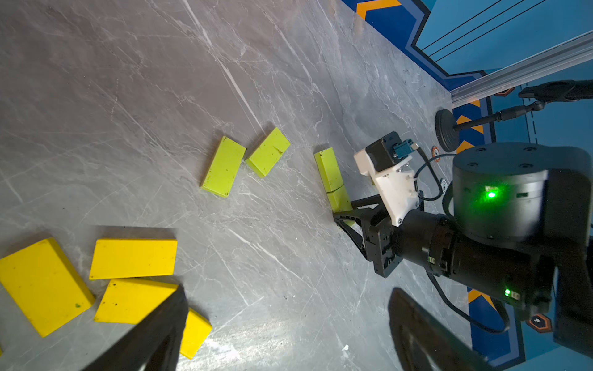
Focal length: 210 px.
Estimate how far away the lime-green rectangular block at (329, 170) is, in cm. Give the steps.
Real size ≈ 6.0 cm
Opposite edges: (323, 150), (335, 190)
Size in pixels = sqrt((335 - 323)^2 + (190 - 150)^2) = 42 px
Distance from the camera = focal length * real size / size in pixels = 210 * 6.0 / 42 = 30.0 cm
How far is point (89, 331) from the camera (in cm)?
17.1
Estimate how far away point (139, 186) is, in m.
0.201
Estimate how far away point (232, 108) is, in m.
0.260
